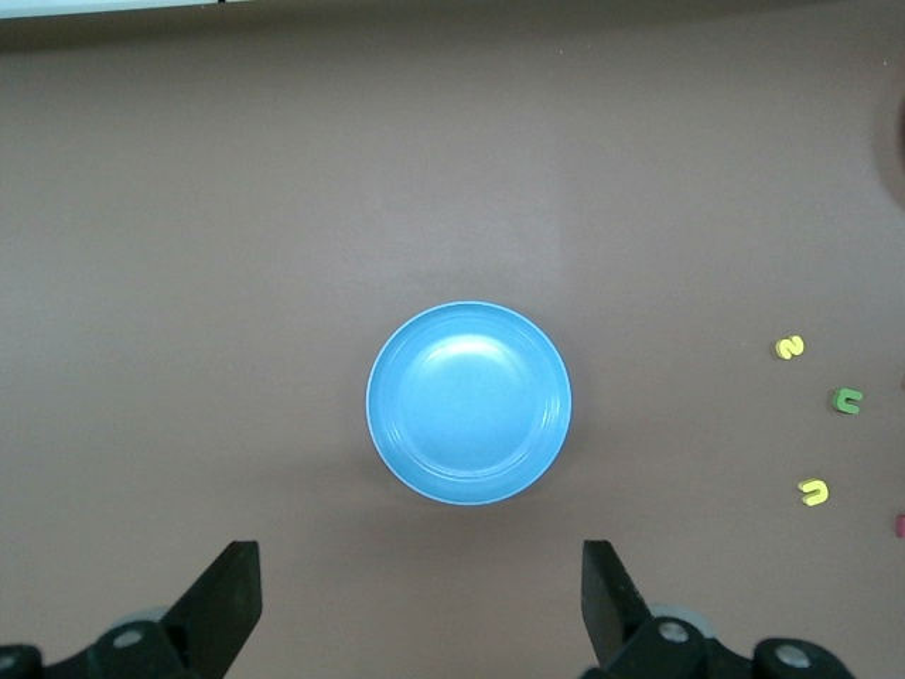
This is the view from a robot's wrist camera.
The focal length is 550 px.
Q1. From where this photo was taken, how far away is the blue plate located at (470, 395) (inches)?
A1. 21.4 in

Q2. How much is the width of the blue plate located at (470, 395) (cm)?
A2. 19.6 cm

